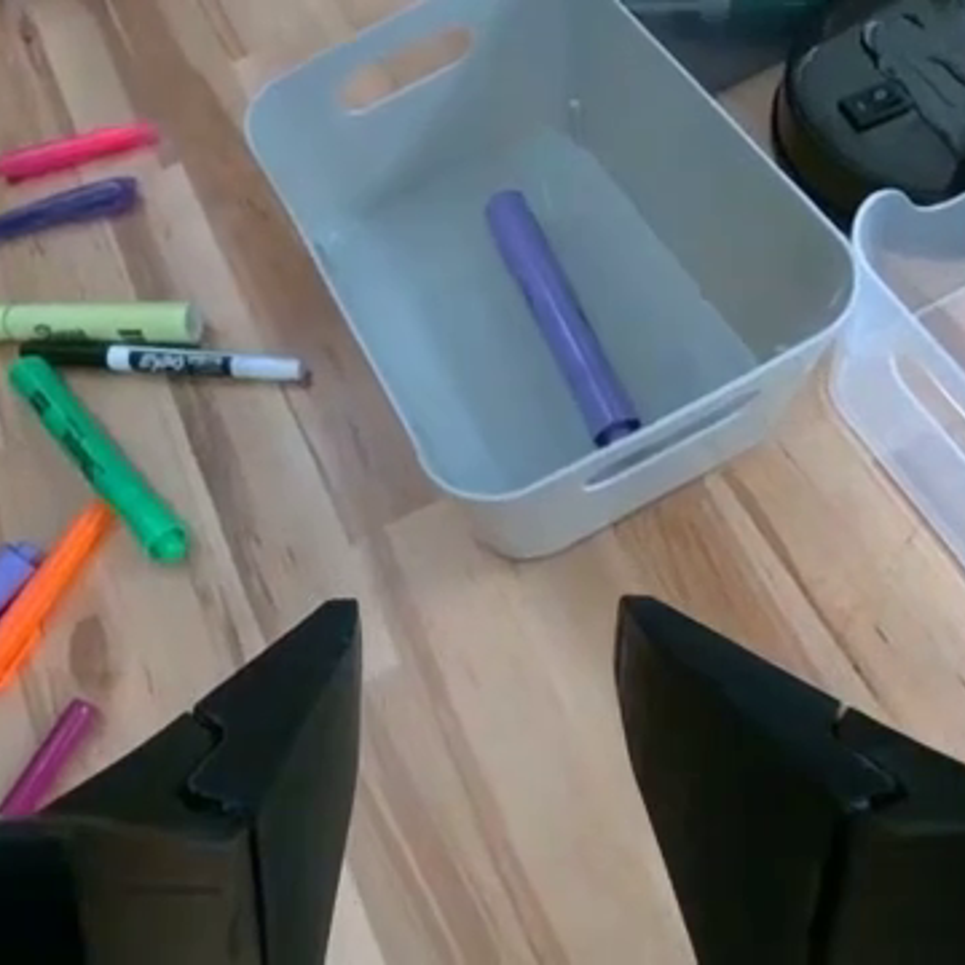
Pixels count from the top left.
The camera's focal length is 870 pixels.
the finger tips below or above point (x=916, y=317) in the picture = below
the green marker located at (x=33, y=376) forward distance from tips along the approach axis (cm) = 26.9
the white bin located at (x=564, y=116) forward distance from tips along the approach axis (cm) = 30.5
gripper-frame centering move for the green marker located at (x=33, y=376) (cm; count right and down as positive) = [-17.5, +3.2]
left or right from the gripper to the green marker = left
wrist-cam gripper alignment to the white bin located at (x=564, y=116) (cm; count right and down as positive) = [+5.3, -7.2]
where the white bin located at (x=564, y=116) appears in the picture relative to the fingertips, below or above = above
